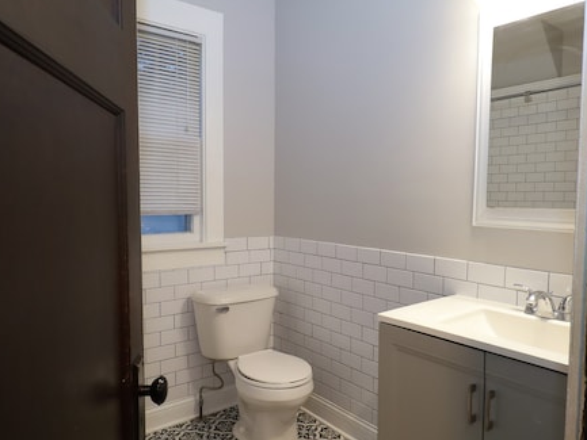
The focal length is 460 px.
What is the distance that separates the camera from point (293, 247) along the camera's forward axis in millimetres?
2837

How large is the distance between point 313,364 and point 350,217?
3.00ft

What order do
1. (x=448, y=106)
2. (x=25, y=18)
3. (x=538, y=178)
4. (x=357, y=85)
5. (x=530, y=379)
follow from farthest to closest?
(x=357, y=85)
(x=448, y=106)
(x=538, y=178)
(x=530, y=379)
(x=25, y=18)

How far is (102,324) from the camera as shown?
2.39 ft

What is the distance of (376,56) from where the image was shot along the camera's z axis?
2287 millimetres

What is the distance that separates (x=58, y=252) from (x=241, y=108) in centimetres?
237

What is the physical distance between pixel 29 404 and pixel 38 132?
0.29m

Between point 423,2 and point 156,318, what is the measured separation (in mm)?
2084

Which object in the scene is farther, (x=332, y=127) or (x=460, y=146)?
(x=332, y=127)

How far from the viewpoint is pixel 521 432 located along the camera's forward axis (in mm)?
1294

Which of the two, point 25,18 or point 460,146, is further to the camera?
point 460,146

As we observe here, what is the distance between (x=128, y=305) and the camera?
845 mm

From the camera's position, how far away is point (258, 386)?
221cm

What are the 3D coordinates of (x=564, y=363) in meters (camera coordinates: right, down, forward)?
(0.72, 0.38, 1.18)

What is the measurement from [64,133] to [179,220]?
87.3 inches

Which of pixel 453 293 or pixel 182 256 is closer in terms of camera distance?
pixel 453 293

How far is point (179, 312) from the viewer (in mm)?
2668

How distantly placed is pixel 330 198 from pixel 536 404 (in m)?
1.53

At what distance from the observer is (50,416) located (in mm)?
540

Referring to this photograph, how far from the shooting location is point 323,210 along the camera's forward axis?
262 centimetres

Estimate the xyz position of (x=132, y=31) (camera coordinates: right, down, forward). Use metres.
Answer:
(-0.29, -0.34, 0.87)

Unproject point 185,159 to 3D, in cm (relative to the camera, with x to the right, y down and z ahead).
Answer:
(-61, -34, 267)

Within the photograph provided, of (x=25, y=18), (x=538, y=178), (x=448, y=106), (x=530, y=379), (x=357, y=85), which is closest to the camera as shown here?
(x=25, y=18)
